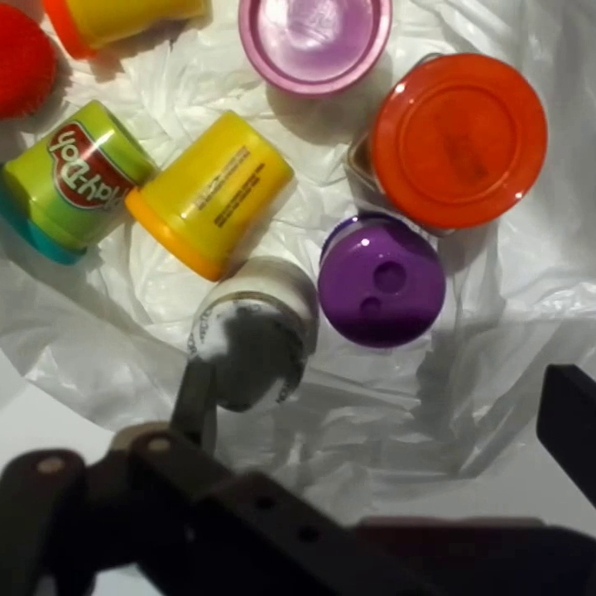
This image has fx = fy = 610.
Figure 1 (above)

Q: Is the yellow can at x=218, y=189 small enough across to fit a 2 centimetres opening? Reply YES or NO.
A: NO
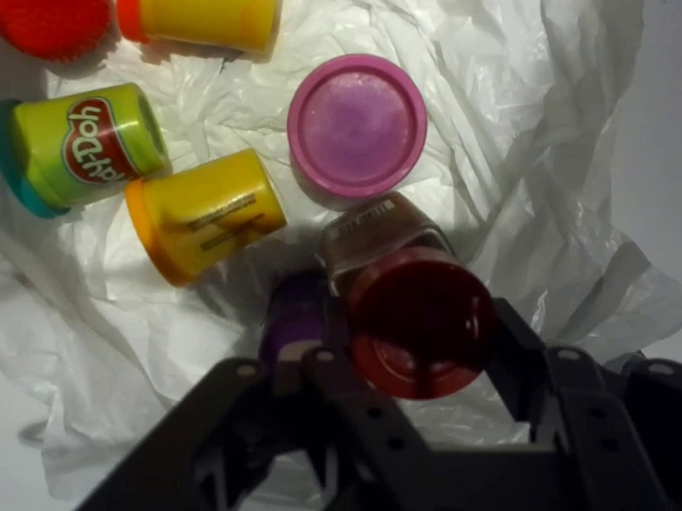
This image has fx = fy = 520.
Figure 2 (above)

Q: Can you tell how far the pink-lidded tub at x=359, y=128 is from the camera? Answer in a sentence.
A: Measured from the camera, the pink-lidded tub at x=359, y=128 is 19.4 centimetres away.
